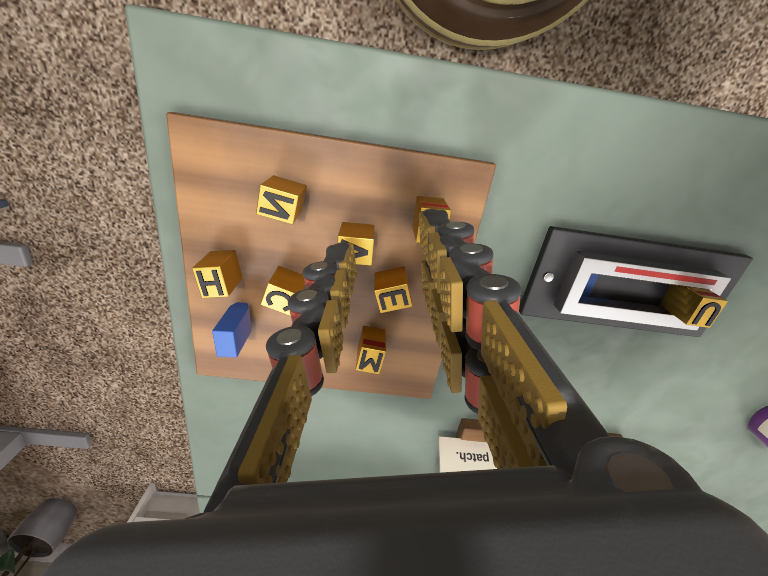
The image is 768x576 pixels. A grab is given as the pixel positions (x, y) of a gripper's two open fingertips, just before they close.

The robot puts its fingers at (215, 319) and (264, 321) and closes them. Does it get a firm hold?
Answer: Yes

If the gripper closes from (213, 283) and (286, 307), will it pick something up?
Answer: No

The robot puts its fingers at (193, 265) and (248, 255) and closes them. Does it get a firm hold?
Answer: Yes

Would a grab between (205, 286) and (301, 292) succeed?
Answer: No

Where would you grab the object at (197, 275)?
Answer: [[188, 277], [261, 264]]

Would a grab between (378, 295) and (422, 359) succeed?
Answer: No

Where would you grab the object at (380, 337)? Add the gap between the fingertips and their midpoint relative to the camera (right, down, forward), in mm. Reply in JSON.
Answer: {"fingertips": [[345, 340], [397, 345]], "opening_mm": 40, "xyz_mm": [-10, 42, 280]}

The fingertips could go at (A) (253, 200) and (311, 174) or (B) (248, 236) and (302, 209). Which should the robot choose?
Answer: A

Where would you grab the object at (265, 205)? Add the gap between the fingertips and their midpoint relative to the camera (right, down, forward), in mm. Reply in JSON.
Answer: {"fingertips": [[249, 185], [320, 205]], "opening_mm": 44, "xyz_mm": [-61, -58, 227]}

